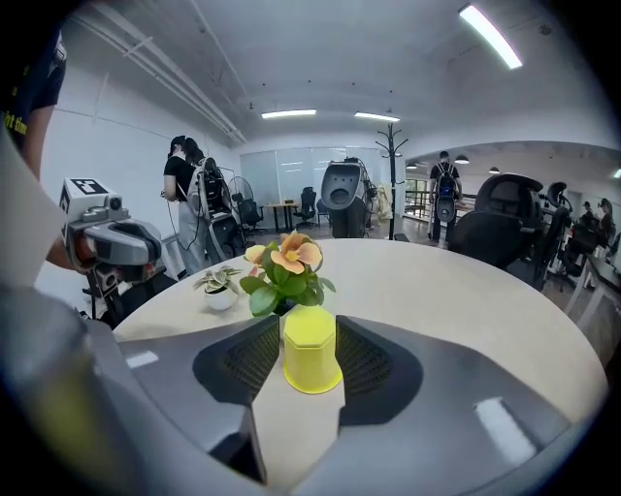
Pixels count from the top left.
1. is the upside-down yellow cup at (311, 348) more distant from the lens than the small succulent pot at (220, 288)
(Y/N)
N
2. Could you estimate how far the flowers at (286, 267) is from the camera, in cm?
Its depth is about 13 centimetres.
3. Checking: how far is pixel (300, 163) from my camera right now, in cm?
That's 382 centimetres.
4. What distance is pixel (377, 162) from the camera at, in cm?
Approximately 376 centimetres.
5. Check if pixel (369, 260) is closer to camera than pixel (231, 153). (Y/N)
Y
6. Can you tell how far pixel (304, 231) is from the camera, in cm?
Somewhere near 377 centimetres.
